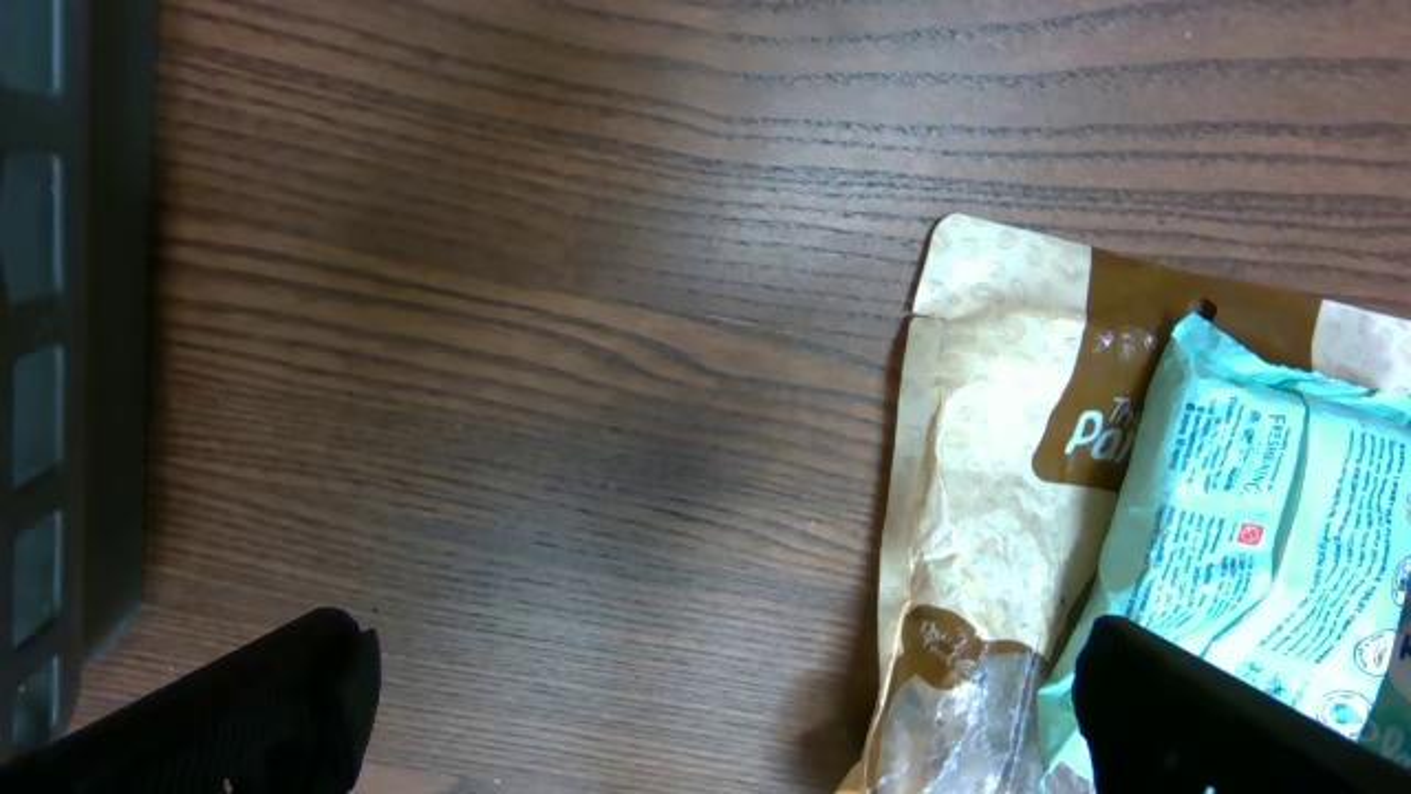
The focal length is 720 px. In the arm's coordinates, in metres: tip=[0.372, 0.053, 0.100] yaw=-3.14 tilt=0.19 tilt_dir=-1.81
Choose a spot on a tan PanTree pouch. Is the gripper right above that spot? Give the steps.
Tan PanTree pouch: pixel (1046, 316)
Where the gripper would land: (686, 417)
Offset right in the picture ≈ 0.094 m
Offset up in the picture ≈ 0.030 m
Picture right, in the arm's axes = (cos(yaw), sin(yaw)) = (cos(-3.14), sin(-3.14)) = (-1.000, -0.002)
Picture up, in the arm's axes = (-sin(yaw), cos(yaw)) = (0.002, -1.000)
Move = offset right · picture right + offset up · picture up = 0.094 · (-1.000, -0.002) + 0.030 · (0.002, -1.000) = (-0.094, -0.030) m
Target = tip + move = (0.372, 0.053) + (-0.094, -0.030) = (0.278, 0.023) m
Length of the move = √((-0.094)² + (-0.030)²) = 0.099 m
Lined up (within 0.02 m)? 0.099 ≥ 0.02, so no
